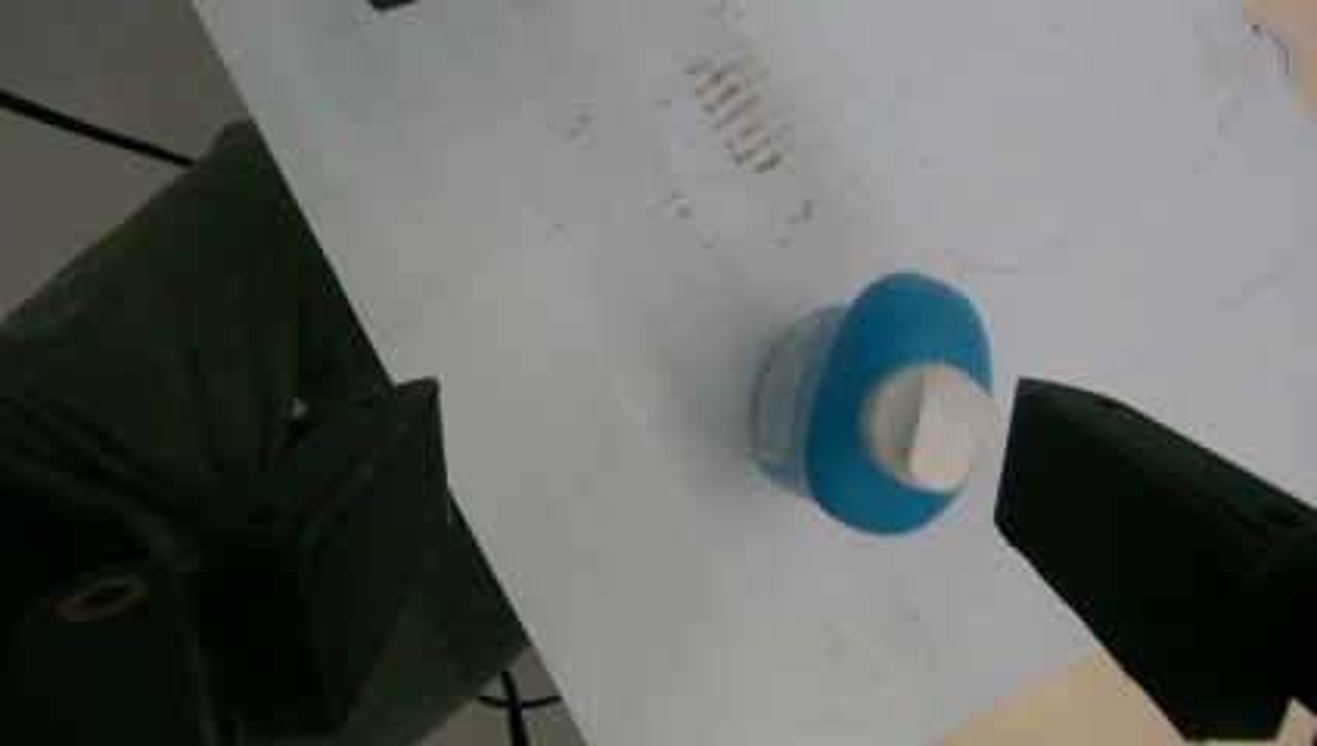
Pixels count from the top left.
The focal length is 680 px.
The depth at the white cap at (930, 430) is 167 millimetres.
The true width of the white cap at (930, 430) is 31 millimetres.
The distance from the camera to the bottle at (877, 408) comes out to 177 millimetres.
